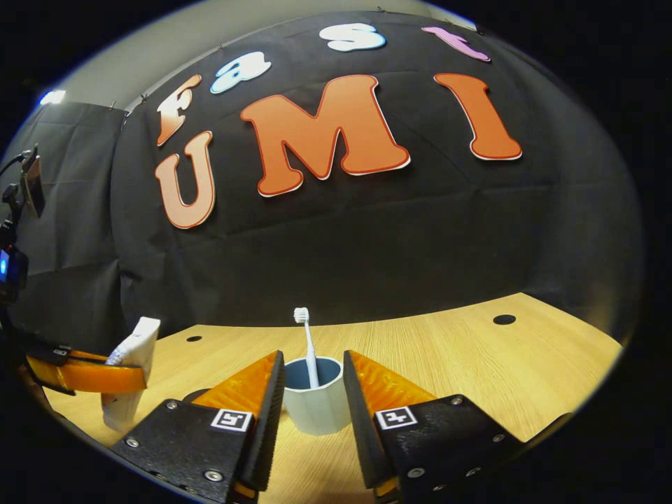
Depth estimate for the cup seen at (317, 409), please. 0.167 m
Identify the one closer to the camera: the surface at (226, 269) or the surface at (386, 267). the surface at (386, 267)
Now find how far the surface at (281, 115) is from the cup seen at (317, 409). 0.610 m
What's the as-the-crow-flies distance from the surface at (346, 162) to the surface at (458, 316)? 0.465 m
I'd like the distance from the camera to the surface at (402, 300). 0.511 m
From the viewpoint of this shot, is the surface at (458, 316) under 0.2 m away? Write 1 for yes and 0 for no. 0
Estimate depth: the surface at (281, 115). 0.428 m
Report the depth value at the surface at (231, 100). 0.436 m
